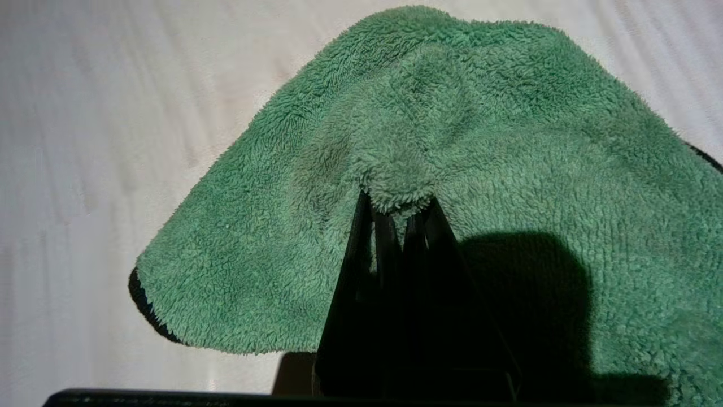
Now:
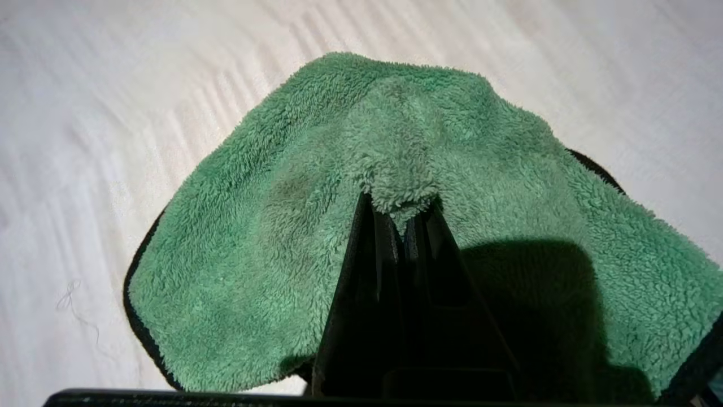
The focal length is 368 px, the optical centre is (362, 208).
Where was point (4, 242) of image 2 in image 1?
[186, 144]
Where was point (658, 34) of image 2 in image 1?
out of view
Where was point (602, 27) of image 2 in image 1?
out of view
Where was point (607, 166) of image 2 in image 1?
out of view
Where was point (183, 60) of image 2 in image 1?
out of view
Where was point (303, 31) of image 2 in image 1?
out of view
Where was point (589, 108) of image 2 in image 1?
out of view
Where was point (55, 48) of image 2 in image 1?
out of view
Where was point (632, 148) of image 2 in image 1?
out of view
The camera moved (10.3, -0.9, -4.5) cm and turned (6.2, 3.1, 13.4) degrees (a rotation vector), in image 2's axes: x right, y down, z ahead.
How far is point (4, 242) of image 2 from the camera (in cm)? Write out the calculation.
In image 1: (186, 144)
Lens distortion: small
Without the rotation = (186, 144) rotated by (-6.2, -3.1, -13.4) degrees = (157, 228)
Disparity in x = 157 - 4 = 153 px
Pixels from centre = 157 - 362 = -205 px
Depth = (focal length * move right - pixels from centre * move ahead) / disparity = (368 * 10.3 - (-205) * (-4.5)) / 153 = (3790.4 - 922.5) / 153 = 2867.9 / 153 = 18.7 cm
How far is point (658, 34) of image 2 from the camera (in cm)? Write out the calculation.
In image 1: out of view, so can't triangulate
Depth ~ 15.2 cm
